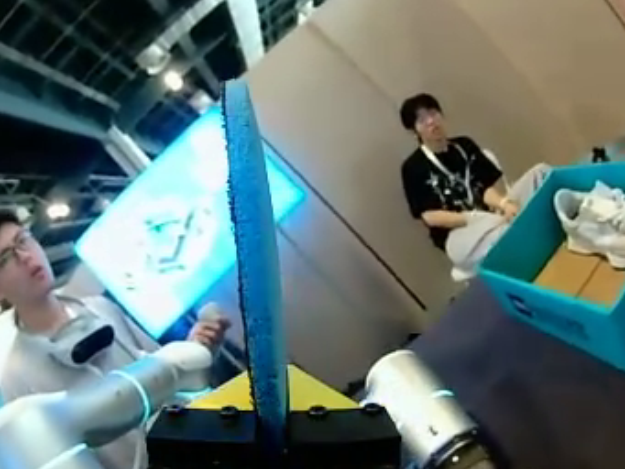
Which sits closer to the camera, the point at (81,222) or the point at (519,147), in this frame?
The point at (519,147).
what is distance of the point at (120,68) to the camera
Use cm. Round it.
596cm.
From the point at (120,68), how far is the point at (468,425) (cm)? Round it.
742cm.
Which is nearer to the camera, would you say: the point at (74,116) or the point at (442,369)?
The point at (442,369).
